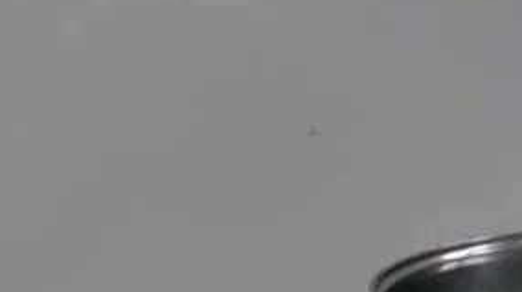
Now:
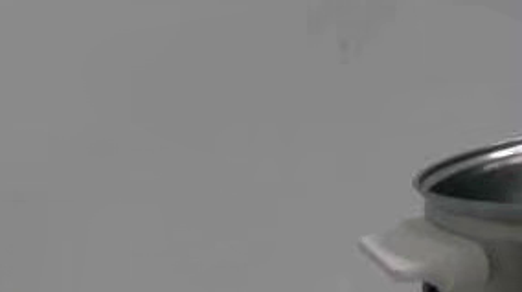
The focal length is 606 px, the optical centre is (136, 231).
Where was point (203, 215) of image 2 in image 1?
[167, 291]
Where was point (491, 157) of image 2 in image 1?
[447, 257]
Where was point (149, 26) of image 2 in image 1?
[121, 102]
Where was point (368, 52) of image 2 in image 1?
[334, 138]
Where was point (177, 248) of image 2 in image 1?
out of view
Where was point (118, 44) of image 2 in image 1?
[89, 118]
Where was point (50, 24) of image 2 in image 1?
[23, 94]
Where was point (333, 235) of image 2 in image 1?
out of view
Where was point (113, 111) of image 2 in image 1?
[81, 182]
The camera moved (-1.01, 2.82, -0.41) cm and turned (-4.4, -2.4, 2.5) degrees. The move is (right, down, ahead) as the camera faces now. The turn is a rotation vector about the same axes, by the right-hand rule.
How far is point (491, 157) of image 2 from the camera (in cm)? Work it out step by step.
Match in image 1: (447, 257)
Lens distortion: small
With the camera's turn undone = (447, 257) rotated by (4.4, 2.4, -2.5) degrees = (480, 196)
Disparity in y = 196 - 157 = 39 px
Pixels from centre = 196 - 231 = -35 px
Depth = (focal length * move down - pixels from centre * move ahead) / disparity = (606 * 2.82 - (-35) * (-0.41)) / 39 = (1708.92 - 14.35) / 39 = 1694.57 / 39 = 43.5 cm
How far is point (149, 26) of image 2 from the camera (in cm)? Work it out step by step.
Match in image 1: (121, 102)
Lens distortion: small
With the camera's turn undone = (121, 102) rotated by (4.4, 2.4, -2.5) degrees = (140, 53)
Disparity in y = 53 - 26 = 27 px
Pixels from centre = 53 - 231 = -178 px
Depth = (focal length * move down - pixels from centre * move ahead) / disparity = (606 * 2.82 - (-178) * (-0.41)) / 27 = (1708.92 - 72.98) / 27 = 1635.94 / 27 = 60.6 cm
